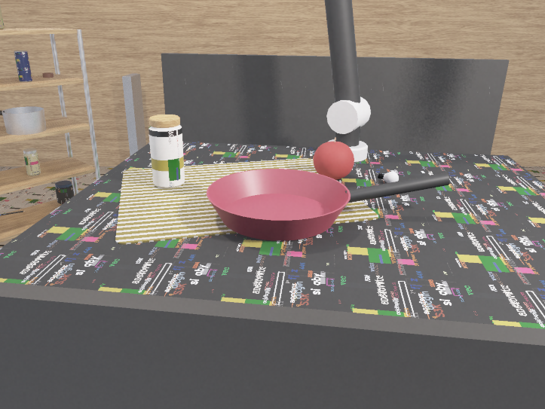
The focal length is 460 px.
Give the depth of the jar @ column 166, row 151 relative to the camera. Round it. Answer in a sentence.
From where the picture was taken, the jar @ column 166, row 151 is about 0.86 meters away.
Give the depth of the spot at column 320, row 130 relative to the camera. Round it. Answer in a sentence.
From where the picture was taken, the spot at column 320, row 130 is about 1.34 meters away.
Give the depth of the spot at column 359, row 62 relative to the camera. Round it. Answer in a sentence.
From where the picture was taken, the spot at column 359, row 62 is about 1.26 meters away.
